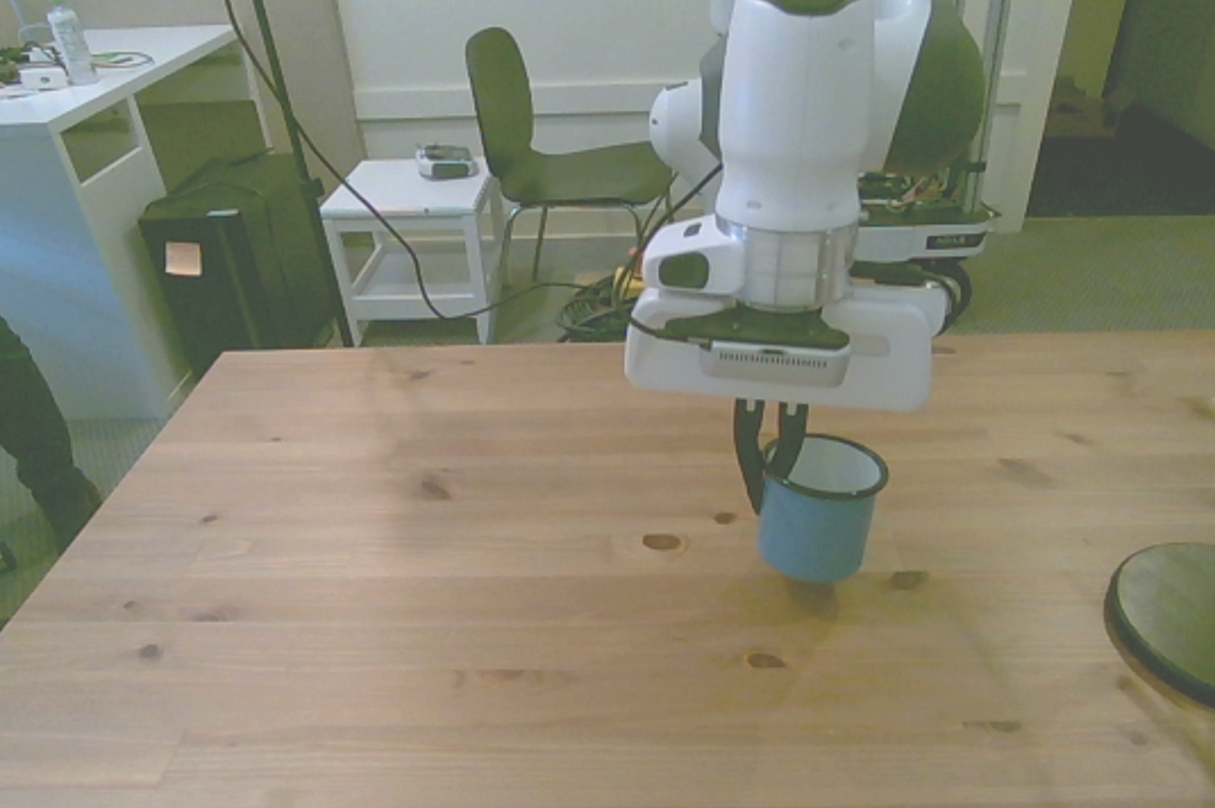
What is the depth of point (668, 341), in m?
0.59
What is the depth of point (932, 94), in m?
0.54
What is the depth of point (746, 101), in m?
0.49
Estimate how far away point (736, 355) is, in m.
0.58
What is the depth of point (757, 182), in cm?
50.7
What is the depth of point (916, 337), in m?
0.55
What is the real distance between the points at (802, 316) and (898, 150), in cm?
12.7
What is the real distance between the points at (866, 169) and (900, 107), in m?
0.05
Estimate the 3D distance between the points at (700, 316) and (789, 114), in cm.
14.4
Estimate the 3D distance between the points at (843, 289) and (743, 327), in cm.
6.8
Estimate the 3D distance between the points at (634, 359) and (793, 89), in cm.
20.2
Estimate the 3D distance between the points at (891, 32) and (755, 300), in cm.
19.2
